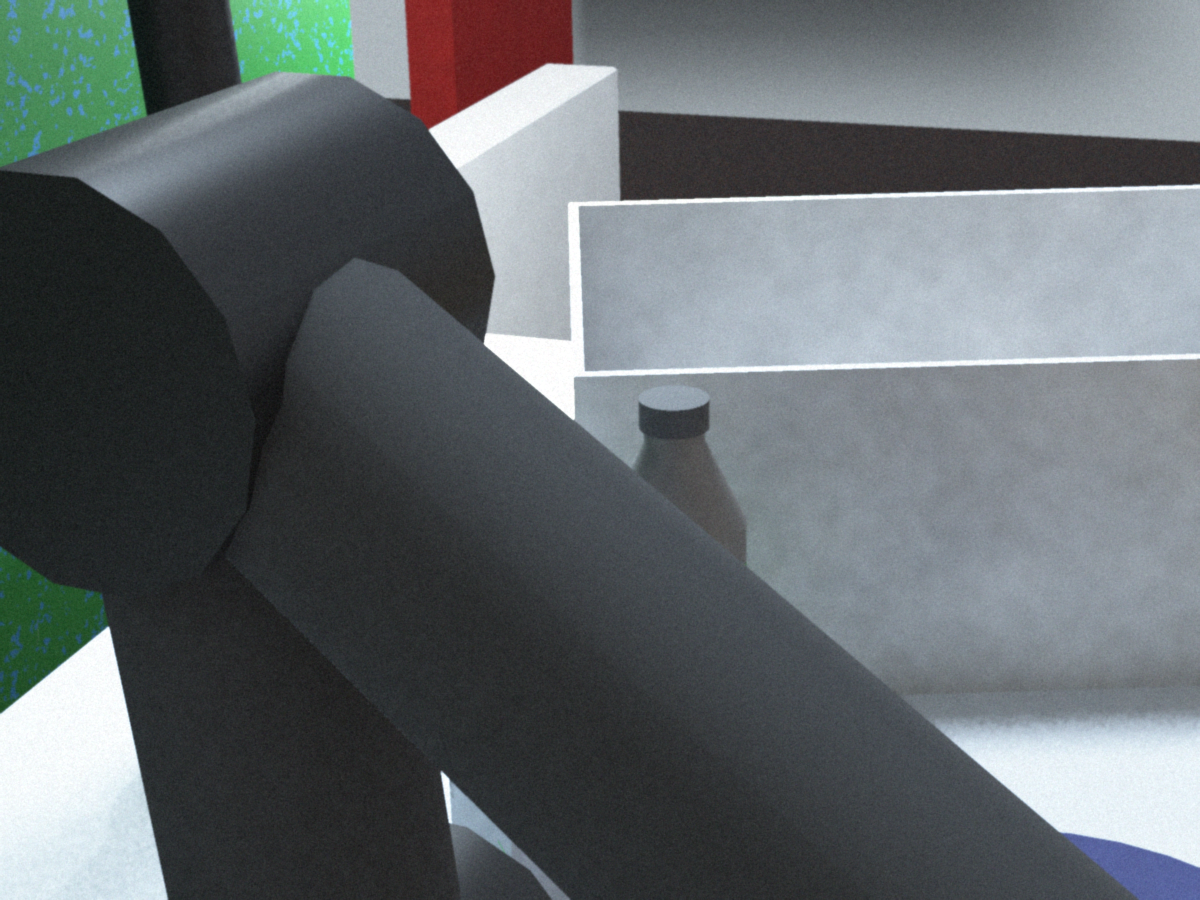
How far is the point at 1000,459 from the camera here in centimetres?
93.9

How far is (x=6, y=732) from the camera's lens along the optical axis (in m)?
0.971

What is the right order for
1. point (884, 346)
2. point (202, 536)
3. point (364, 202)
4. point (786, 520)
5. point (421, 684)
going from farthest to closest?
point (884, 346), point (786, 520), point (364, 202), point (202, 536), point (421, 684)

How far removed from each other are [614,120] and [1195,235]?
1.464 meters

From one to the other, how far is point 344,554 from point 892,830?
0.128 metres

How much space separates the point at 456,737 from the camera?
0.413m

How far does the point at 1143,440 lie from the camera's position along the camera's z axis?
36.88 inches

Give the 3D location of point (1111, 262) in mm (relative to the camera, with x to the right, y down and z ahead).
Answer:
(307, -113, 1213)

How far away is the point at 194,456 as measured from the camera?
438 millimetres

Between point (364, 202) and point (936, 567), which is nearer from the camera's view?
point (364, 202)

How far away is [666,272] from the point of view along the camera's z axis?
1209 mm

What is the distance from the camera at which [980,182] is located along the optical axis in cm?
493.8

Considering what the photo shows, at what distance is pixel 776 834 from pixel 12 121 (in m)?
0.835

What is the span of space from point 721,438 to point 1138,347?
0.410 meters

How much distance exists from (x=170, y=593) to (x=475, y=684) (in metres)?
0.105

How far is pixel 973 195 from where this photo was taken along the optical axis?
3.921 ft

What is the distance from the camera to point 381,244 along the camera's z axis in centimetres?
47.4

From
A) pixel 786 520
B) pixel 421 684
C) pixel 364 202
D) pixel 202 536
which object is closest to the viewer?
pixel 421 684

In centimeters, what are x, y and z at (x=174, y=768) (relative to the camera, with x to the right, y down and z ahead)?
(-10.5, 7.9, 49.9)

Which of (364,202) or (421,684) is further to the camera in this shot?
(364,202)

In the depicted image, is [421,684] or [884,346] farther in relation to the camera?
[884,346]

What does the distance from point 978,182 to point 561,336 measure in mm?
2680

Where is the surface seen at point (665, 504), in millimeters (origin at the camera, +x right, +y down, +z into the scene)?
(14, 12, 437)
